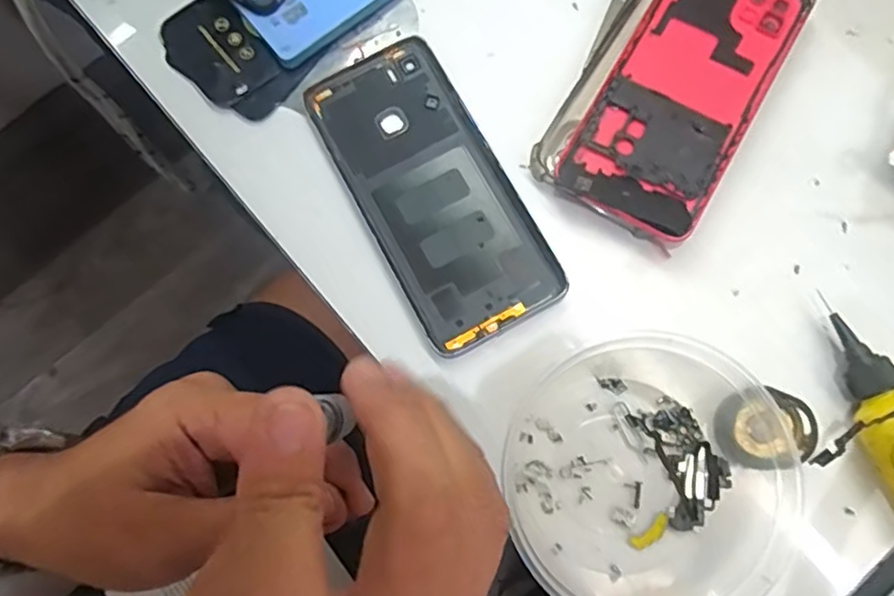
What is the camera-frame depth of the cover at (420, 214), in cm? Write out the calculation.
Opposite edges: (365, 58), (509, 326)
Physical size across the line of sight ≈ 16.0 cm
Apparent size = √((509 - 365)² + (326 - 58)²) = 304 px
Focal length ≈ 640 px
Depth = focal length · physical size / apparent size = 640 · 16.0 / 304 = 33.7 cm
